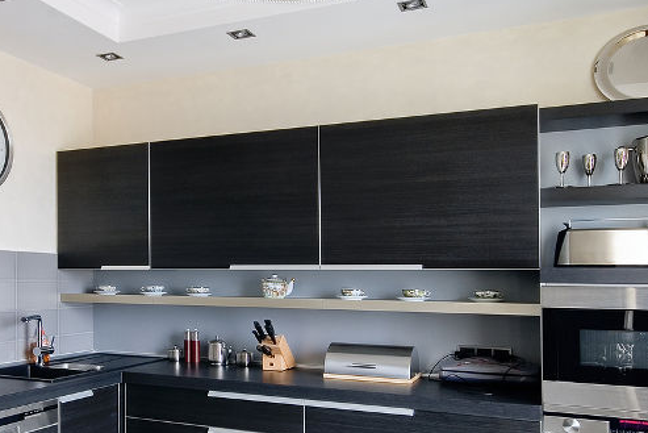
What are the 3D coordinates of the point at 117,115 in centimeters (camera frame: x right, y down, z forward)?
(-123, -60, 397)

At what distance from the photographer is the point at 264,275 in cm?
360

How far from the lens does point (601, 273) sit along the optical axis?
2638mm

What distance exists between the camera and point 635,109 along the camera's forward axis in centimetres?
288

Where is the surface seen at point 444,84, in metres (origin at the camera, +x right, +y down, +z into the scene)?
(0.55, -0.61, 3.40)

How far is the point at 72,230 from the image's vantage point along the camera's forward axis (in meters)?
3.57

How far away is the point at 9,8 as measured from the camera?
109 inches

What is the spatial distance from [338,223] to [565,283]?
95 cm

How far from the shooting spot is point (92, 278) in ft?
12.7

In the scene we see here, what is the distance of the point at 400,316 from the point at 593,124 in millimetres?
1156

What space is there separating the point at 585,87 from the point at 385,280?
3.93ft

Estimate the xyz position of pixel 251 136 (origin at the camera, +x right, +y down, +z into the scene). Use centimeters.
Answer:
(-35, -38, 327)

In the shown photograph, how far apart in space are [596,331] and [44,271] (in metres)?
2.61

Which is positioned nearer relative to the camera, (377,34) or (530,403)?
(530,403)

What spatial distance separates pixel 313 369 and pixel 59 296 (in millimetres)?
1445

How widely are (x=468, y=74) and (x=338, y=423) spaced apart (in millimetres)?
1706

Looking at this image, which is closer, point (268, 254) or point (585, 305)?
point (585, 305)

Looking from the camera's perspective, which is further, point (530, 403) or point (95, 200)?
point (95, 200)

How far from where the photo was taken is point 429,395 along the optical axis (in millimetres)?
2776

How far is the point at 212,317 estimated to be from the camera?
3.64 m

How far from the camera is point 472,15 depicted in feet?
10.3
